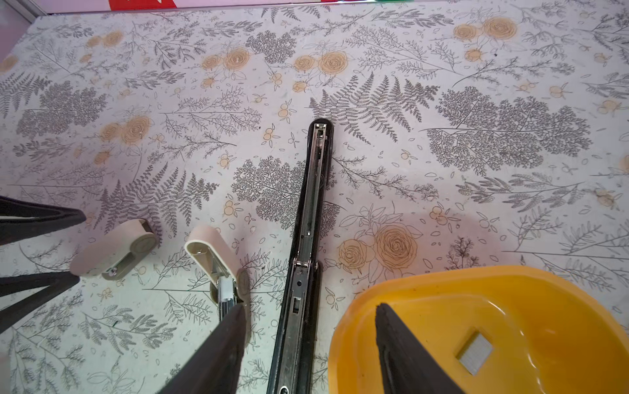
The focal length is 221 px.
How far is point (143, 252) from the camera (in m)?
0.23
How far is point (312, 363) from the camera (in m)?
0.18
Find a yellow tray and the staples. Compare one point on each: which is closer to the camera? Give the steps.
Yellow tray: at (443, 278), depth ≈ 13.9 cm
Staples: at (474, 354), depth ≈ 16.7 cm
Compare the depths: 13.9 < 16.7
Closer to the camera: yellow tray
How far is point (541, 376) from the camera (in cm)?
16.0
